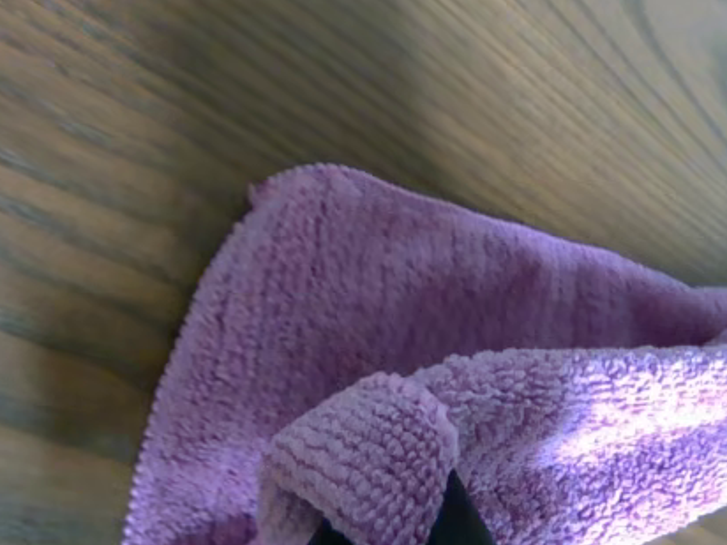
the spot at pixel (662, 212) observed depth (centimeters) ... 24
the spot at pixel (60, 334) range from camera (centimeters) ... 13
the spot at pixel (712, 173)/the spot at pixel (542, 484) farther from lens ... spot at pixel (712, 173)
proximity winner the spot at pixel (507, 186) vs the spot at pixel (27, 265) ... spot at pixel (27, 265)
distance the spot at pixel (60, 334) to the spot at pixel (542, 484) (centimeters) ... 12
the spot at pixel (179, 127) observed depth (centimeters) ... 14
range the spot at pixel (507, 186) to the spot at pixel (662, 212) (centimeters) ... 9
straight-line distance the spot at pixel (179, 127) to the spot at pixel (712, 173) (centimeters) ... 24
